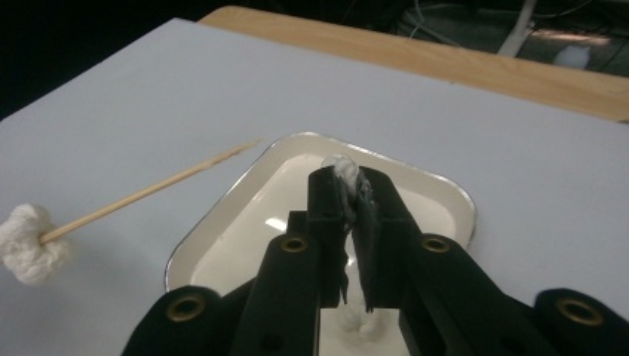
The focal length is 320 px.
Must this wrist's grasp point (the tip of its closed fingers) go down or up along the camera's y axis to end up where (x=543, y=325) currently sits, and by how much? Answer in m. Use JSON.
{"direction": "down", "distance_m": 0.019}

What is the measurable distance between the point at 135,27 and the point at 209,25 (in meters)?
0.16

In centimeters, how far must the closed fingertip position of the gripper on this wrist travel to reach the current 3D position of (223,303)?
5.9

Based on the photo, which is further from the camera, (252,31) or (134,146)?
(252,31)

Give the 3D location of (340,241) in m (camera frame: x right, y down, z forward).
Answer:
(0.006, 0.016, 0.079)

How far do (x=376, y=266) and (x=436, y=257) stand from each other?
15mm

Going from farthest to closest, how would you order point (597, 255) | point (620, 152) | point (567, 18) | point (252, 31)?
1. point (567, 18)
2. point (252, 31)
3. point (620, 152)
4. point (597, 255)

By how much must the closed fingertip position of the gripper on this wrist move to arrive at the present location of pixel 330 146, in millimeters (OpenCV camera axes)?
(3, -30, 131)

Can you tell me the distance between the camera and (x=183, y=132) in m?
0.30

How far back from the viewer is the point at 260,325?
52 mm

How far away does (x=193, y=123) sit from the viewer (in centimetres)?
30.4

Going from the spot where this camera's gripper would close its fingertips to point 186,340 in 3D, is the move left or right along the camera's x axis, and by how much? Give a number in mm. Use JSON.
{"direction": "left", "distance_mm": 29}

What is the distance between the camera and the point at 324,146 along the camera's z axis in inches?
9.71

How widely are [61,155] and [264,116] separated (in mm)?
193

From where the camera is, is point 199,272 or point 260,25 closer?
point 199,272

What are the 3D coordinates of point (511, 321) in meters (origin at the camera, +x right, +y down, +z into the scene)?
(0.032, 0.023, 0.052)

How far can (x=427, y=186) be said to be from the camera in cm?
21.2

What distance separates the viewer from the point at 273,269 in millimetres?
65

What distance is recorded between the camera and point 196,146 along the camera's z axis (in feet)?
0.93

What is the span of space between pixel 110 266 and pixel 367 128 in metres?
0.22

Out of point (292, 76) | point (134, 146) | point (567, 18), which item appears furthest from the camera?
point (567, 18)

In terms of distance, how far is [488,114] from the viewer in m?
0.26

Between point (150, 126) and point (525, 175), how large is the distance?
32.0 centimetres

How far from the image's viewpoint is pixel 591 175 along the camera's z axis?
0.22 m

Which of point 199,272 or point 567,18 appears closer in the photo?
point 199,272

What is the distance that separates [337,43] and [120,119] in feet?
0.86

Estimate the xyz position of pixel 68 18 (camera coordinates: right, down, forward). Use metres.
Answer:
(-0.369, -0.240, 0.482)
